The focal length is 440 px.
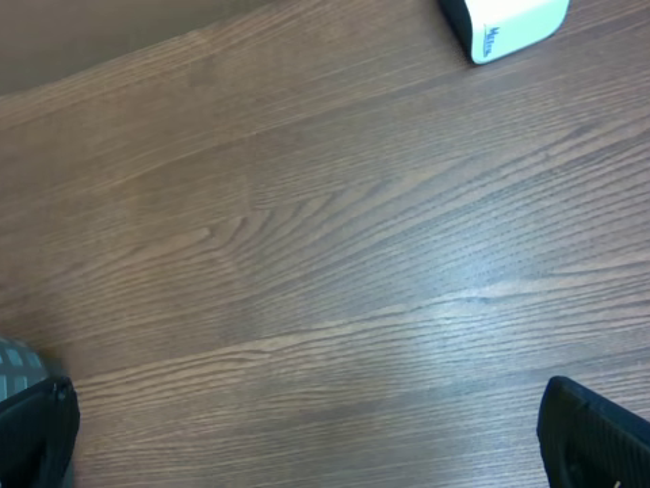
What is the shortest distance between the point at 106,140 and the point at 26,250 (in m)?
0.15

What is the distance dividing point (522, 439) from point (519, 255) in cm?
14.8

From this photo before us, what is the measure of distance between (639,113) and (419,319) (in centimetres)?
26.9

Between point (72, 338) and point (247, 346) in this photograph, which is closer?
point (247, 346)

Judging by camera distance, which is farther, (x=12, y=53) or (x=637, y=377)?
(x=12, y=53)

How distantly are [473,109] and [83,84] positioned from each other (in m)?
0.46

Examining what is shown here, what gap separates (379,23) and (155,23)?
10.78 inches

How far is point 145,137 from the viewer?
1.615 feet

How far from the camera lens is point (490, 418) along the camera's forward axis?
13.98 inches

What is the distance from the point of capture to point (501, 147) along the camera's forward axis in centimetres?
41.6

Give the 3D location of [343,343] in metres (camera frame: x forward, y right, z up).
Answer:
(0.391, 0.016, -0.088)

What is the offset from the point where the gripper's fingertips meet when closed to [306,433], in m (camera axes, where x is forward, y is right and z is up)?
(0.281, -0.010, -0.128)

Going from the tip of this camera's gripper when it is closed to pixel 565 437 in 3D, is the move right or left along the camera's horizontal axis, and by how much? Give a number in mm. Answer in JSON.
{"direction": "right", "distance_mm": 50}

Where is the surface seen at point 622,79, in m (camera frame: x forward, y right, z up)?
(0.414, 0.272, 0.151)

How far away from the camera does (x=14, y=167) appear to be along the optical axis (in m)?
0.52

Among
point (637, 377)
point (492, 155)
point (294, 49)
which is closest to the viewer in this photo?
point (637, 377)

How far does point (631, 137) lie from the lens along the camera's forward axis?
0.40 meters

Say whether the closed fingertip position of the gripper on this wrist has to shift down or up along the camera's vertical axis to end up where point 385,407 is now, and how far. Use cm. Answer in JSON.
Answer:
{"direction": "down", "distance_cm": 10.3}

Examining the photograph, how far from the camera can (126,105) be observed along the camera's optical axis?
511mm

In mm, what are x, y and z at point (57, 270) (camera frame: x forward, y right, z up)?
(465, -294, -29)

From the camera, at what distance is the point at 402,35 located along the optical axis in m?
0.47

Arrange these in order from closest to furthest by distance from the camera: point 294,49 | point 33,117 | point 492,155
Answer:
point 492,155, point 294,49, point 33,117

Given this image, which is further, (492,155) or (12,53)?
(12,53)

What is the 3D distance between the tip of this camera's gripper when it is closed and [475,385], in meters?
0.31

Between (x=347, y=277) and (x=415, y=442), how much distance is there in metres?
0.15

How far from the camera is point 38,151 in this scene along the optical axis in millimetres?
517

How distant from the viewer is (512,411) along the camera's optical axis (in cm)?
35.3
